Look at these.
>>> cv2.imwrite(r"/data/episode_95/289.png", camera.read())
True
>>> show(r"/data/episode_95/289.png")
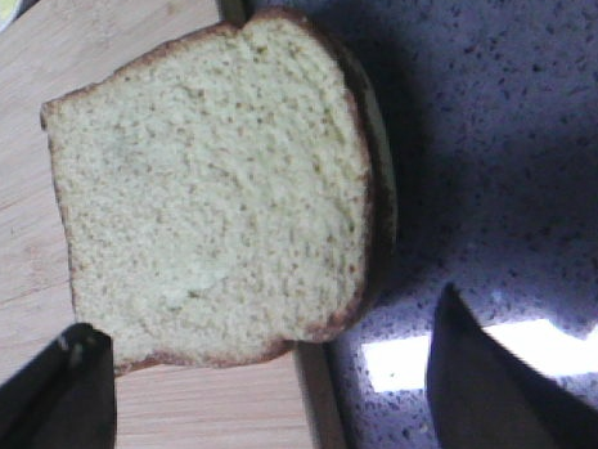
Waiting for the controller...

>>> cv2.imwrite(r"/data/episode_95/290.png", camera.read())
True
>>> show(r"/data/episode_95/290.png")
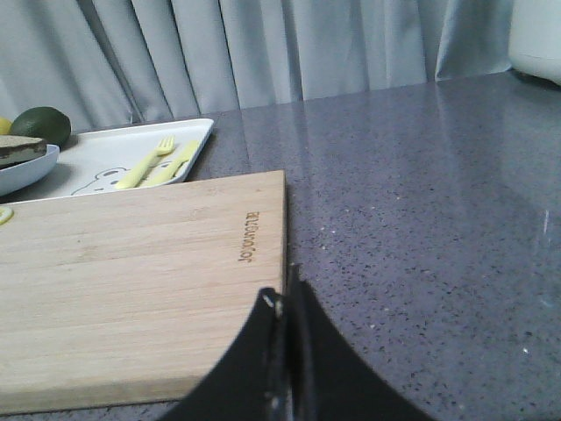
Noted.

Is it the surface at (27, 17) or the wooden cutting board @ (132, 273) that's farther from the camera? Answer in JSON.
{"answer": "surface at (27, 17)"}
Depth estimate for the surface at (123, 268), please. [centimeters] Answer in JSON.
{"answer_cm": 28.8}
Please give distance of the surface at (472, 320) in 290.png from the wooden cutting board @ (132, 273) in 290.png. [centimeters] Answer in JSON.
{"answer_cm": 20.3}
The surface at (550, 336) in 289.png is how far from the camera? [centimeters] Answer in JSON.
{"answer_cm": 18.4}
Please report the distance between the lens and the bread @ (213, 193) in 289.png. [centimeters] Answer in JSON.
{"answer_cm": 20.6}
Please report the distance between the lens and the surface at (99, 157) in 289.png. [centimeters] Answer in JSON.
{"answer_cm": 23.9}
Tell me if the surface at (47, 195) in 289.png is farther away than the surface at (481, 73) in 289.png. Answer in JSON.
{"answer": true}
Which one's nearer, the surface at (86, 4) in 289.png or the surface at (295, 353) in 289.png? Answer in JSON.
{"answer": "surface at (295, 353) in 289.png"}
